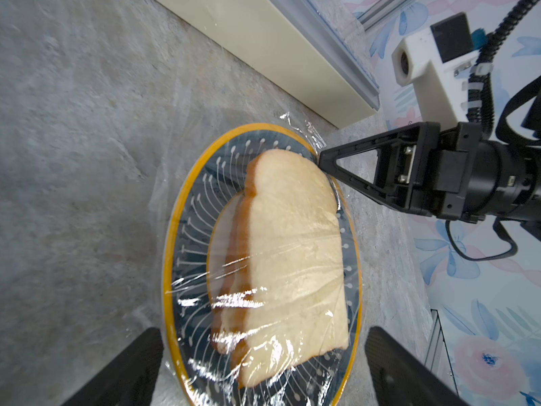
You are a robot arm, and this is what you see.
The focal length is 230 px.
- tcp to the wrap @ (x=244, y=298) along the approach axis, how far
In centimeters, please. A rough figure will do. Reply in plain English.
- Around 2 cm forward.
- Left/right offset of the wrap @ (x=244, y=298) with respect to the end effector (centimeters)? A rough figure will do. Reply in plain English.
- Just about 1 cm to the left.
